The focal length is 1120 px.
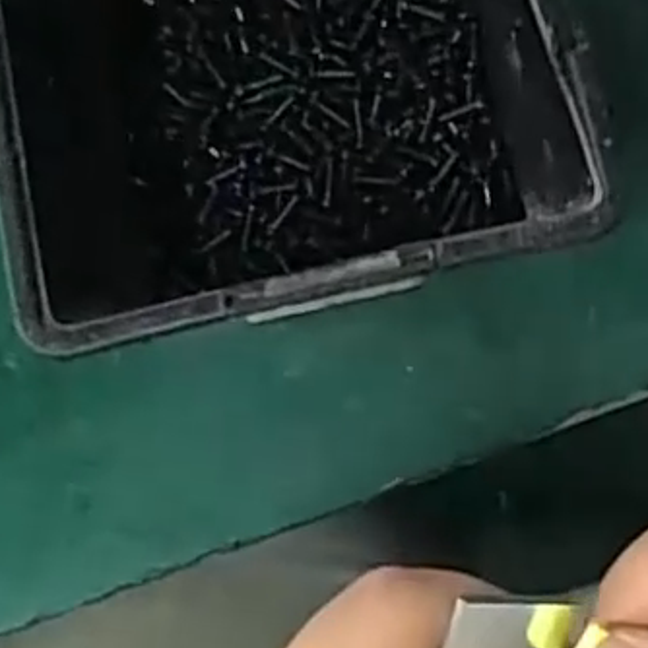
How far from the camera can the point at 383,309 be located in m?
0.27

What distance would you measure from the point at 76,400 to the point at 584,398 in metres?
0.12

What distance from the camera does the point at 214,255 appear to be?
0.27 metres

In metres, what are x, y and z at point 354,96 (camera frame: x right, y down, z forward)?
(0.007, -0.056, 0.270)

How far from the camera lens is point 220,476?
0.27 metres

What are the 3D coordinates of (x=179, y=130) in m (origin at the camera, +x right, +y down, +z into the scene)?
(-0.035, -0.047, 0.273)

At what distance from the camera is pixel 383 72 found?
270 millimetres

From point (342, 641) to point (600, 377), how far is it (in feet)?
0.35

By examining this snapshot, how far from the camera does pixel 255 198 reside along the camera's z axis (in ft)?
0.89

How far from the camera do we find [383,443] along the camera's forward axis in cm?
26.6

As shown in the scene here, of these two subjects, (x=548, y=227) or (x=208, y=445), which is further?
(x=208, y=445)

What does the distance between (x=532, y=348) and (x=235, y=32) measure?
0.11m

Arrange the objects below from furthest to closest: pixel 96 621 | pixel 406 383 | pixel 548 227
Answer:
pixel 96 621 > pixel 406 383 > pixel 548 227

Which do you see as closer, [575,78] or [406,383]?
[575,78]

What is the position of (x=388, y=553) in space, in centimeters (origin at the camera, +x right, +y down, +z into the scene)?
(2.7, 9.6, 47.2)

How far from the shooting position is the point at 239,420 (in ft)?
0.88

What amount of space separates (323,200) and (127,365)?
0.06m

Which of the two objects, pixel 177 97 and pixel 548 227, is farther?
pixel 177 97

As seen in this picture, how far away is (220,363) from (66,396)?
3.9cm

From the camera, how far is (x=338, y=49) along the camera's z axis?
27.3 centimetres

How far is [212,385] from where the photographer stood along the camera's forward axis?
27.1 cm

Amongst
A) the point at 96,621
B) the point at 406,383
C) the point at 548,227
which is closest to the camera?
the point at 548,227
